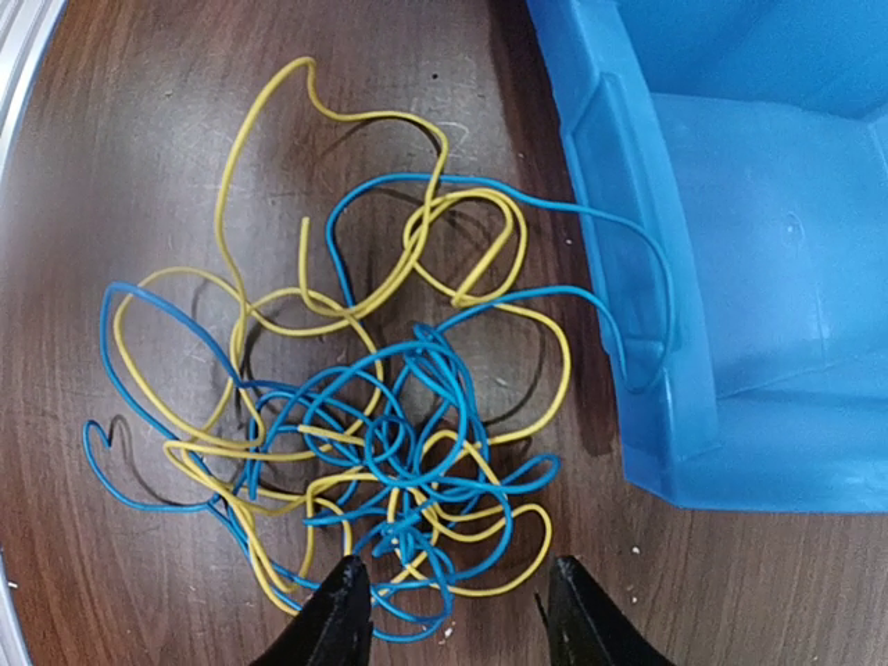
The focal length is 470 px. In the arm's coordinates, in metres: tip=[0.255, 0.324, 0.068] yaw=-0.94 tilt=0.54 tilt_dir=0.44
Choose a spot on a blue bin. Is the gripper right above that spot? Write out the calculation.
Blue bin: at (726, 121)
Where the gripper would land: (442, 524)
Gap right in the picture ≈ 0.127 m
Gap up in the picture ≈ 0.151 m
Picture right, in the arm's axes = (cos(yaw), sin(yaw)) = (cos(-0.94), sin(-0.94)) = (0.590, -0.808)
Picture up, in the arm's axes = (-sin(yaw), cos(yaw)) = (0.808, 0.590)
Move = gap right * picture right + gap up * picture up = 0.127 * (0.590, -0.808) + 0.151 * (0.808, 0.590) = (0.197, -0.014) m
Target = tip + move = (0.255, 0.324) + (0.197, -0.014) = (0.452, 0.310) m
Distance to move = sqrt(0.197^2 + (-0.014)^2) = 0.197 m
Lined up (within 0.02 m)? 0.197 >= 0.02, so no
